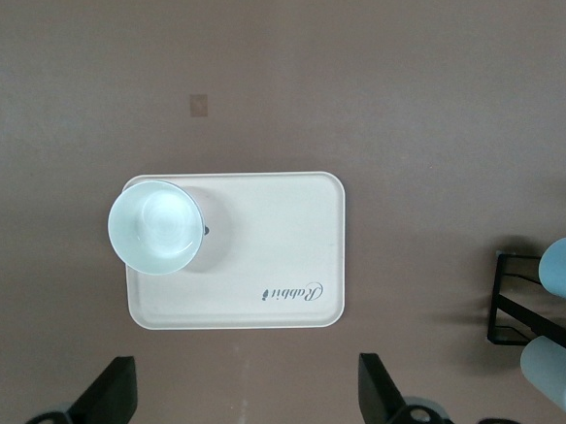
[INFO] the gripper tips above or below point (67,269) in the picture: Below.
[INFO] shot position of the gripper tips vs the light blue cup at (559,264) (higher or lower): Lower.
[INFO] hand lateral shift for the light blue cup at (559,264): Right: 33.3 cm.
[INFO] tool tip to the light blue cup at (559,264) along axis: 25.7 cm.
